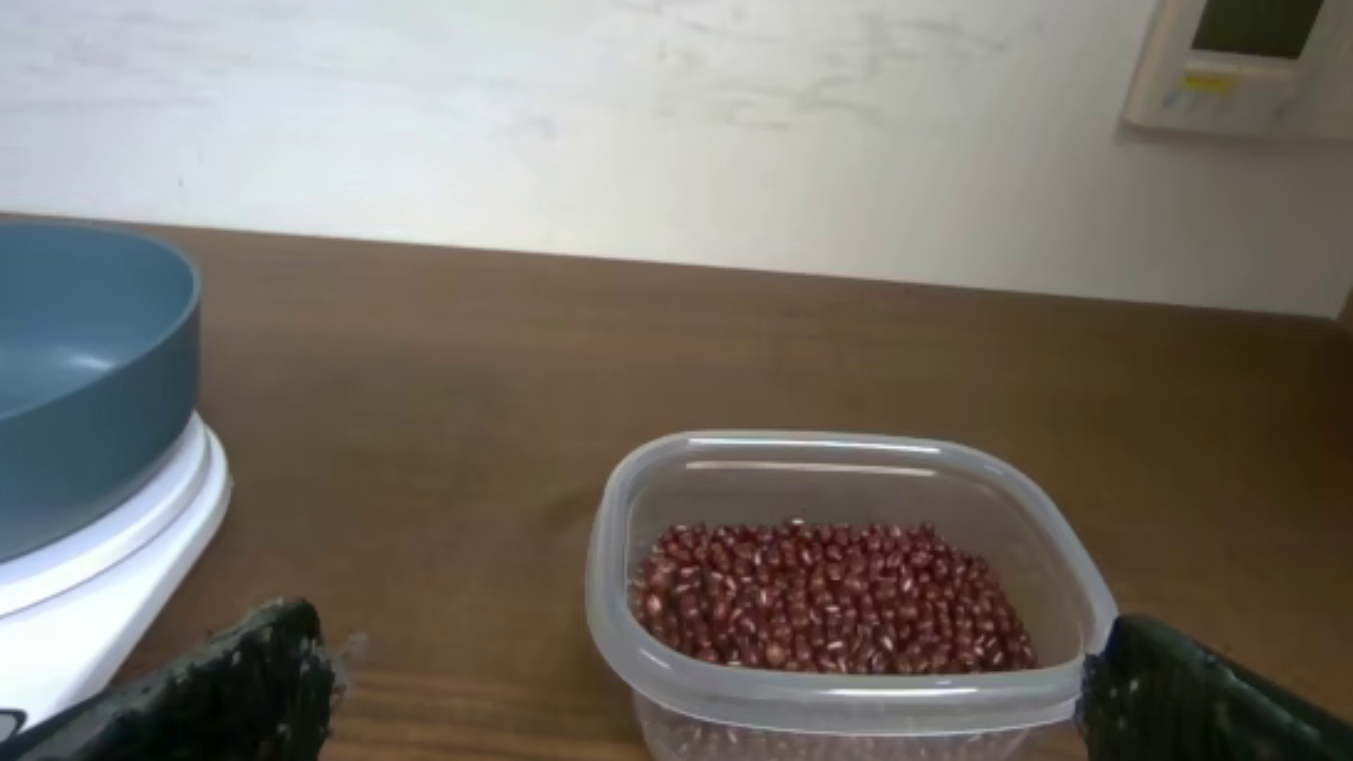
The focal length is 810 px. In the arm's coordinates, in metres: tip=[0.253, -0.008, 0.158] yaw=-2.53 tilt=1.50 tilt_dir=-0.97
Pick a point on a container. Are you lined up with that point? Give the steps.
Container: pixel (766, 730)
Spot straight below the gripper: below the picture
Error right in the picture ~ 0.025 m
Error up in the picture ~ 0.084 m
Picture right, in the arm's axes = (cos(yaw), sin(yaw)) = (cos(-2.53), sin(-2.53)) = (-0.819, -0.574)
Picture up, in the arm's axes = (-sin(yaw), cos(yaw)) = (0.574, -0.819)
Move = error right * picture right + error up * picture up = 0.025 * (-0.819, -0.574) + 0.084 * (0.574, -0.819) = (0.028, -0.083) m
Target = tip + move = (0.253, -0.008) + (0.028, -0.083) = (0.281, -0.091) m
Length of the move = sqrt(0.028**2 + (-0.083)**2) = 0.088 m
Lined up (within 0.02 m)? 0.088 >= 0.02, so no
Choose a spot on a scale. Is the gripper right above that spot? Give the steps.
Scale: pixel (45, 615)
Spot straight below the gripper: below the picture
Error right in the picture ~ -0.210 m
Error up in the picture ~ 0.120 m
Picture right, in the arm's axes = (cos(yaw), sin(yaw)) = (cos(-2.53), sin(-2.53)) = (-0.819, -0.574)
Picture up, in the arm's axes = (-sin(yaw), cos(yaw)) = (0.574, -0.819)
Move = error right * picture right + error up * picture up = -0.210 * (-0.819, -0.574) + 0.120 * (0.574, -0.819) = (0.241, 0.022) m
Target = tip + move = (0.253, -0.008) + (0.241, 0.022) = (0.494, 0.014) m
Length of the move = sqrt(0.241**2 + 0.022**2) = 0.242 m
Lined up (within 0.02 m)? 0.242 >= 0.02, so no
